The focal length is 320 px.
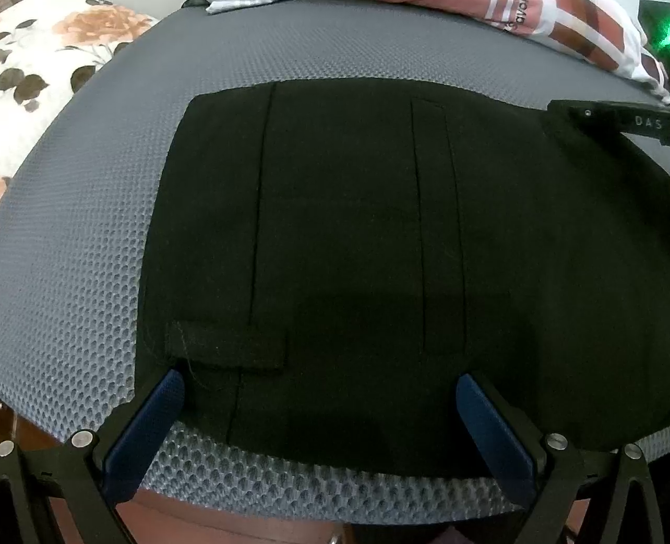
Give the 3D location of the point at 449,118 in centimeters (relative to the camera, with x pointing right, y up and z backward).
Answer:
(6.0, 8.0, -14.6)

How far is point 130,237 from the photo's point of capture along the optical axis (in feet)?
0.507

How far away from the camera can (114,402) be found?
0.115 m

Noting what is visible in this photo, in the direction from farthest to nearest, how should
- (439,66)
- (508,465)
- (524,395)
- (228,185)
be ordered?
(439,66), (228,185), (524,395), (508,465)

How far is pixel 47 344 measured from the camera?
4.89 inches

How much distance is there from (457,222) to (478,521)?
0.133 meters

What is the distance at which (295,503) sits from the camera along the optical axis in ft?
0.334

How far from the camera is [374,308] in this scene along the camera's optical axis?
11.3 cm

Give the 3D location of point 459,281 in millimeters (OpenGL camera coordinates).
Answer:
(48, -4, -118)

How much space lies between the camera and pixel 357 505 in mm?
101

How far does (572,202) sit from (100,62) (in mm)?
526

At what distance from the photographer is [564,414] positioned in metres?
0.097

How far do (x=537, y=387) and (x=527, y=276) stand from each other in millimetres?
47

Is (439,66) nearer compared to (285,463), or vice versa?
(285,463)

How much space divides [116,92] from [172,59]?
0.232 ft

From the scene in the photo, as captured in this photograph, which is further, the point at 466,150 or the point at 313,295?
the point at 466,150

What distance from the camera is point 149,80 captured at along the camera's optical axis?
0.782ft

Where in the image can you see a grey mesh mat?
[73, 264]
